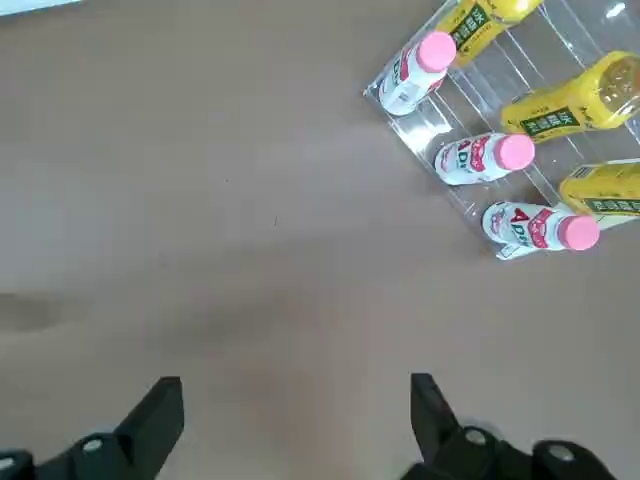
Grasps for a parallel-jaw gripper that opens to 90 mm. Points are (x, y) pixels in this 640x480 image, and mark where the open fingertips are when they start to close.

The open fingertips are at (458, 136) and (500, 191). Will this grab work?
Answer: No

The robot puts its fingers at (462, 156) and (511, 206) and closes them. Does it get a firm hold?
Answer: No

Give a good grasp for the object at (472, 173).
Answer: [[492, 126], [500, 183]]

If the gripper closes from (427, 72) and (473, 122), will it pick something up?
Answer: No

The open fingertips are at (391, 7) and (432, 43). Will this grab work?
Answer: No

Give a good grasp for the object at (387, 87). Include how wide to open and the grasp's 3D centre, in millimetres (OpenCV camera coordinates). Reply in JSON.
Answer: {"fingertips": [[405, 40], [449, 83]], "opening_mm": 69, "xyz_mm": [120, -202, 433]}

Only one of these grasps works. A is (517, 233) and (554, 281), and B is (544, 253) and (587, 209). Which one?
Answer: B

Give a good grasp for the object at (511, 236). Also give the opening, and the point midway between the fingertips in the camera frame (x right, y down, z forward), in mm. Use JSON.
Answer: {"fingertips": [[552, 256], [564, 203]], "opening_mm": 64, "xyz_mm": [282, -13, 457]}

